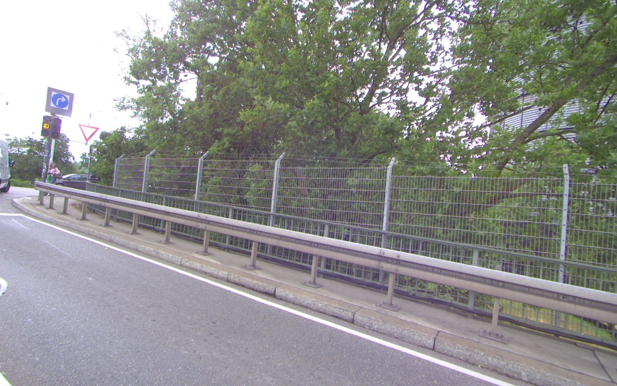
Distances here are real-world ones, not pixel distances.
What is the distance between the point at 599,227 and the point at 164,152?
13.1 metres

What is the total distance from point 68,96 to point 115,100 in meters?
5.84

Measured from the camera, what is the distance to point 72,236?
304 inches

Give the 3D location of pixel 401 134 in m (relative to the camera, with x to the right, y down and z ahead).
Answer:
(2.28, -1.39, 7.97)

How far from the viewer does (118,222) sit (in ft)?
33.0

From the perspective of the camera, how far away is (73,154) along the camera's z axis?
45167 millimetres

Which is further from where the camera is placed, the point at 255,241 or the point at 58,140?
the point at 58,140

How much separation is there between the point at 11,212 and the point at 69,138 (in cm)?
4257

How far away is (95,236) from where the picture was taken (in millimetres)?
7919

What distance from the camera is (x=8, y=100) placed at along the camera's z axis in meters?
23.3

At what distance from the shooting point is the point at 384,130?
7.02 m

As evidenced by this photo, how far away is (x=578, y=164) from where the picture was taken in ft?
17.8

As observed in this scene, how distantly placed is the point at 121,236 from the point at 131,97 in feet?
50.7

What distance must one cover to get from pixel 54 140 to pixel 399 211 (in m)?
48.4

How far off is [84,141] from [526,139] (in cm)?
1691

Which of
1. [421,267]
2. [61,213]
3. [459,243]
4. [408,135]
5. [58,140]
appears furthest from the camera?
[58,140]

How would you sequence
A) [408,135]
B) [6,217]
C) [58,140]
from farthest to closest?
[58,140] > [6,217] > [408,135]

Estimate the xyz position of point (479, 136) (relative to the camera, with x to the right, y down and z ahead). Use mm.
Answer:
(3798, -1199, 7186)

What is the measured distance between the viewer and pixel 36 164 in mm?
40821

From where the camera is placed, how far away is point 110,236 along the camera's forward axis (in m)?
7.60

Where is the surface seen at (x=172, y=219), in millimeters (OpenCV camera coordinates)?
(-3002, 569, 7234)

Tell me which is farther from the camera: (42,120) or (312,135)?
(42,120)

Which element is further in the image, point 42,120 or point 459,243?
point 42,120
